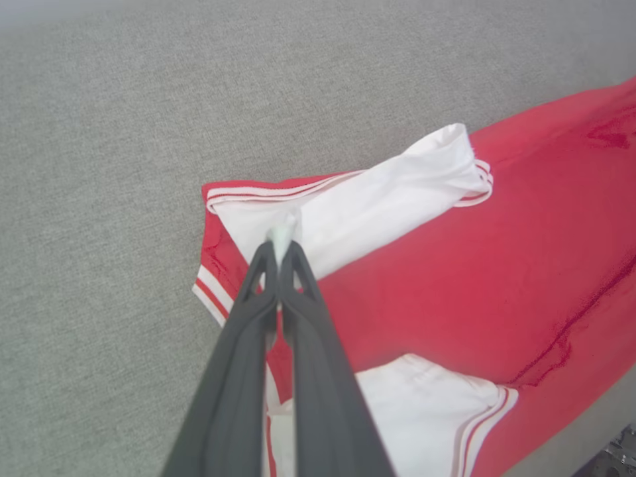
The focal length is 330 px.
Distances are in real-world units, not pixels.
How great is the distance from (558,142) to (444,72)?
122mm

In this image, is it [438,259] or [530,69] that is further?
[530,69]

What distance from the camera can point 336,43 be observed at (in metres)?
0.289

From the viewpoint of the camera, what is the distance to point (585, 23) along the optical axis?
38.5 centimetres

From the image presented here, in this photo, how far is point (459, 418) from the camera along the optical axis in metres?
0.206

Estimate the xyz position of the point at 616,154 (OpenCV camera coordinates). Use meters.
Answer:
(0.286, -0.081, 0.319)

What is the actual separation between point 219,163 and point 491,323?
0.226 m

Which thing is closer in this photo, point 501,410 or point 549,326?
point 501,410

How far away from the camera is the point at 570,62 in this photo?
0.348 meters

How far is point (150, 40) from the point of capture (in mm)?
257

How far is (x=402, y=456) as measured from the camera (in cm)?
19.4

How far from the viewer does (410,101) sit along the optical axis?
280 mm

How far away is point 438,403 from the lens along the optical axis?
20.0cm

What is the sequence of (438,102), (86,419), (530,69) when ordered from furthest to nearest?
(530,69)
(438,102)
(86,419)

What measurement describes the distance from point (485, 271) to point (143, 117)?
0.919 feet

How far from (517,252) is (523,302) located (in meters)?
0.039

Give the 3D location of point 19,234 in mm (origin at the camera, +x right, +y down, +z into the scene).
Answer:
(-190, -2, 186)

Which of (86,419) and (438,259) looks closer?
(86,419)

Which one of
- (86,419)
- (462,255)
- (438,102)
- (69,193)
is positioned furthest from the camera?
(438,102)

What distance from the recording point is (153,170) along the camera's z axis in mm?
217

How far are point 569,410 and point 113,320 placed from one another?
30.8 centimetres

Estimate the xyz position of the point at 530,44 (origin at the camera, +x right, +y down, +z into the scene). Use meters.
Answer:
(0.224, -0.205, 0.343)

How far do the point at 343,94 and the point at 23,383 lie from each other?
0.965 feet
